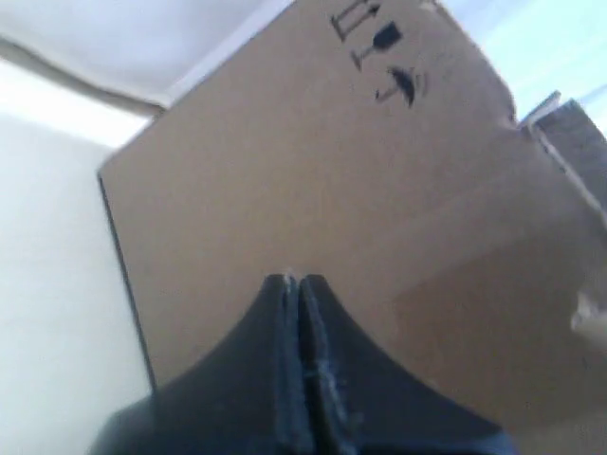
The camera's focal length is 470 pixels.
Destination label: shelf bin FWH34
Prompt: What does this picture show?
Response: A blurry close-up shows a brown cardboard-like object with dark markings near its top, set against a pale background, with a dark gripper at the bottom edge.

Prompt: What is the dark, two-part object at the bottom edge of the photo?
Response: It appears to be the gripper that the camera is mounted with.

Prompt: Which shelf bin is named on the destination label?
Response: The destination label names shelf bin FWH34.

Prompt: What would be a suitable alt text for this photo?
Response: Blurry wrist-camera view of a dark gripper in front of a brown, cardboard-like surface.

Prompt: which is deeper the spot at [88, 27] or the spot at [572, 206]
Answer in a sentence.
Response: Given the spot at [88, 27] and the spot at [572, 206], the farther one from the lens is the spot at [88, 27].

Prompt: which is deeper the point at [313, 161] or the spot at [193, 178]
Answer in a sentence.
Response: Depth comparison of the point at [313, 161] and the spot at [193, 178]: the farther is the spot at [193, 178].

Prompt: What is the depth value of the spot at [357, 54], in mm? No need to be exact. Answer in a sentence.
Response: The camera is separated from the spot at [357, 54] by 182 mm.

